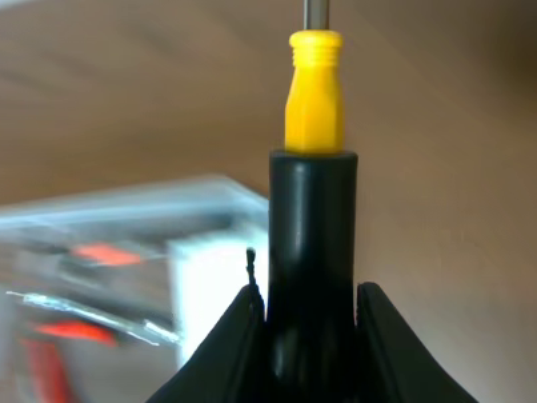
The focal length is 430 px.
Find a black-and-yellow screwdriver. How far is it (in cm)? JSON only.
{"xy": [312, 167], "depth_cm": 7.8}
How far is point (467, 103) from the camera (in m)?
0.296
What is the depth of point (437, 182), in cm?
29.5
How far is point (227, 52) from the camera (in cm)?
36.5
